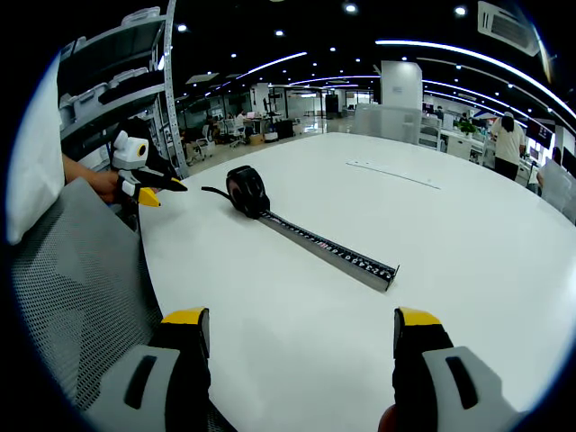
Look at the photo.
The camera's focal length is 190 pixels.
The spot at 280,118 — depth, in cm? In this image, the depth of the spot at 280,118 is roughly 512.7 cm.
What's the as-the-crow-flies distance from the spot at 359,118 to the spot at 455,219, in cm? The 3D distance between the spot at 359,118 and the spot at 455,219 comes to 104.6 cm.
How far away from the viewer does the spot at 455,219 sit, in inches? From the lens, the spot at 455,219 is about 11.2 in away.
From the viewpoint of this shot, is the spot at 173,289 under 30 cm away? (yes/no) yes
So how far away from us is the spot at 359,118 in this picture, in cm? The spot at 359,118 is at a depth of 108.0 cm.
